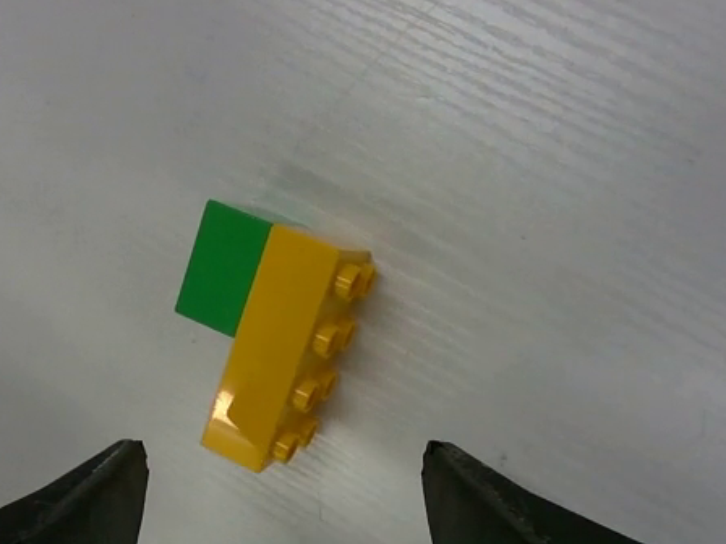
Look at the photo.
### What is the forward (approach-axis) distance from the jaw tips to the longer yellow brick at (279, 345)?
Looks like 2.8 cm.

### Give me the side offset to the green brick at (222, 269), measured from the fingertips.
Estimate: 1.5 cm left.

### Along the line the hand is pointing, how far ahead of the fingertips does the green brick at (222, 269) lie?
That'd be 4.5 cm.

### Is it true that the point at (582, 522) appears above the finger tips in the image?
No.

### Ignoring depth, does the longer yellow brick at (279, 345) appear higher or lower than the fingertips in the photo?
The longer yellow brick at (279, 345) is higher in the photo.

